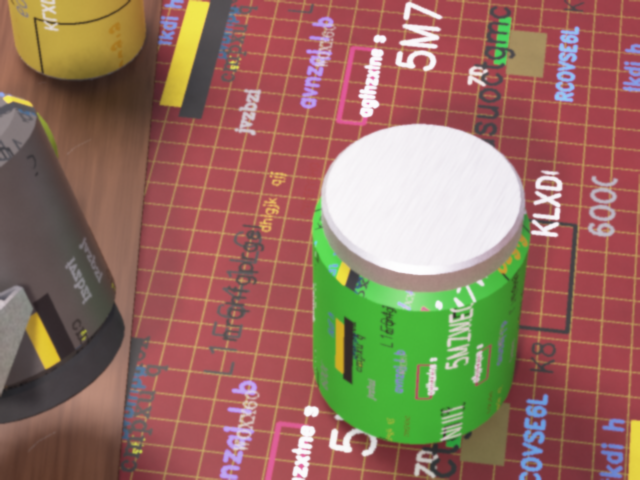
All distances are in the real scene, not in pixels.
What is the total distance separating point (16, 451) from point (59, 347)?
10.3cm

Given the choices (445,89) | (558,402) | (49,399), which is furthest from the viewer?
(445,89)

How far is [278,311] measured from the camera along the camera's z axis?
87.2cm

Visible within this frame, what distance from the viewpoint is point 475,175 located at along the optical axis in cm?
77.2

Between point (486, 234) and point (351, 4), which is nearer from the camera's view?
point (486, 234)

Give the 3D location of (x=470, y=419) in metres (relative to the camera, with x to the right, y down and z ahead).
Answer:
(0.063, 0.075, 0.814)

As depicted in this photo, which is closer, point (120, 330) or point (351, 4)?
point (120, 330)

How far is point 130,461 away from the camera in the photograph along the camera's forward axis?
0.82m

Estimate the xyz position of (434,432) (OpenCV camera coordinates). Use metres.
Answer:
(0.048, 0.080, 0.812)

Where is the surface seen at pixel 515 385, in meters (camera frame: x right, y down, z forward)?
(0.085, 0.063, 0.845)

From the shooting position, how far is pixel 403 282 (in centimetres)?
74.5

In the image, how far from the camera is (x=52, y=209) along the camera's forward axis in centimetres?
72.3

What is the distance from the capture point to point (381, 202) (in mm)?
762

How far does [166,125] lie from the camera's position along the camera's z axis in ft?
3.12

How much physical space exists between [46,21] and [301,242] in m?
0.17

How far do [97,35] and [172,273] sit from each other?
0.13 metres

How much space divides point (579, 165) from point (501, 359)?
0.17m

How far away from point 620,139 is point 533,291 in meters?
0.11

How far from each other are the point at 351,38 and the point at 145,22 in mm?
106

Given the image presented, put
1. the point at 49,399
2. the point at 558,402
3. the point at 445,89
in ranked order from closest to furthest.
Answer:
the point at 49,399 → the point at 558,402 → the point at 445,89

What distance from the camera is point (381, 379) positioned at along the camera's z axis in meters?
0.79

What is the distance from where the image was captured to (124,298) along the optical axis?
34.40 inches

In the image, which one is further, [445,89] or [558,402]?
[445,89]
